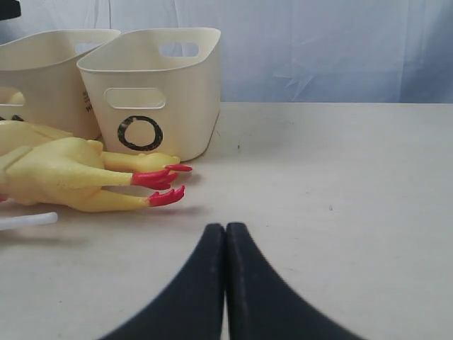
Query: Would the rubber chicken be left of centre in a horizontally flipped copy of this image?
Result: No.
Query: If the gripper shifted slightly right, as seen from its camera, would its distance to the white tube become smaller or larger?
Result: Larger.
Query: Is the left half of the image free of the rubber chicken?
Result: No.
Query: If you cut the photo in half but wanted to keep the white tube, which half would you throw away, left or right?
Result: Right.
